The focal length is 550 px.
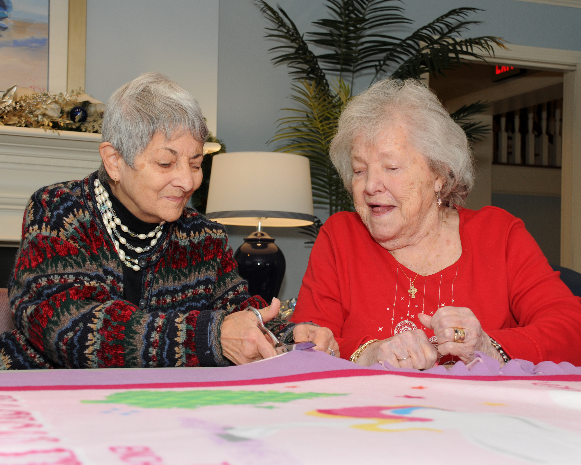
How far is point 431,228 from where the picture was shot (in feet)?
5.56

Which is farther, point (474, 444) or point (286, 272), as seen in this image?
point (286, 272)

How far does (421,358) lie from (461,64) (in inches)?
178

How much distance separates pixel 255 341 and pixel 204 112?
2.95 metres

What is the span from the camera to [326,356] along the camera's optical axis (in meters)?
0.91

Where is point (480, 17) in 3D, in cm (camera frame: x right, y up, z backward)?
(151, 171, -438)

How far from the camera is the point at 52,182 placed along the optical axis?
11.3ft

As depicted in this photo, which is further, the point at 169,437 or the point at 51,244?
the point at 51,244

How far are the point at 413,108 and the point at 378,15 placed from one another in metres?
2.70

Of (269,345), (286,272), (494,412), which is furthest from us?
(286,272)

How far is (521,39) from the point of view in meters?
4.50

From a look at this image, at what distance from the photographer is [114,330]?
109 cm

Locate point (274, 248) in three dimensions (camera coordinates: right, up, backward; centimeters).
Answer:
(-9, -9, -312)

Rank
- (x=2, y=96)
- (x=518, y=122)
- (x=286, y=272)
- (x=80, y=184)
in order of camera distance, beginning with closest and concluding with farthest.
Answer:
(x=80, y=184)
(x=2, y=96)
(x=286, y=272)
(x=518, y=122)

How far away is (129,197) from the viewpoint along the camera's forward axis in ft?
4.48

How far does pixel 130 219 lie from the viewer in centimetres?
138

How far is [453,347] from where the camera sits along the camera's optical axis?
1165 millimetres

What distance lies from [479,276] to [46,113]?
108 inches

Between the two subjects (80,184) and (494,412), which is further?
(80,184)

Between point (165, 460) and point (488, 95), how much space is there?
7.83 metres

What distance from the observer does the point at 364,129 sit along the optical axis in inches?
63.9

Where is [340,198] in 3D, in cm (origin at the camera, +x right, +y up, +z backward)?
(34, 23, -368)

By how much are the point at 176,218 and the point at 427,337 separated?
2.23ft
